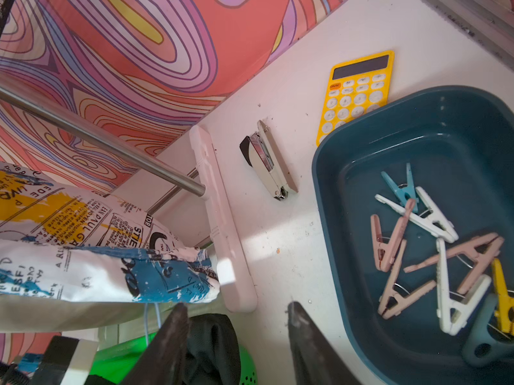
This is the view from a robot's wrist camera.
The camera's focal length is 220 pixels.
gripper-frame in-plane TCP move to the blue bin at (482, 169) (metres; count right and up as positive): (0.250, 0.009)
fingers-to-yellow calculator vertical offset, gripper frame (metres; count up as positive): 0.078
distance from fingertips to the pink clothespin at (384, 249) (metres): 0.221
the blue bin approach-axis distance ahead of gripper (metres): 0.146
the stapler at (257, 146) left-right relation to gripper: right
the yellow calculator horizontal offset from tool tip (metres; use signs: + is right): 0.183
